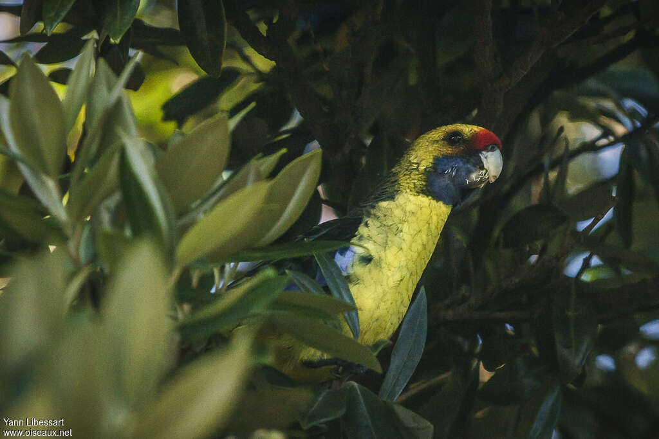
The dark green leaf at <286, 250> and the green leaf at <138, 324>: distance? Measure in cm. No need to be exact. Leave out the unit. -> 10
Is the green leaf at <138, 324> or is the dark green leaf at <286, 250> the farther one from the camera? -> dark green leaf
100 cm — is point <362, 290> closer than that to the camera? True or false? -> True
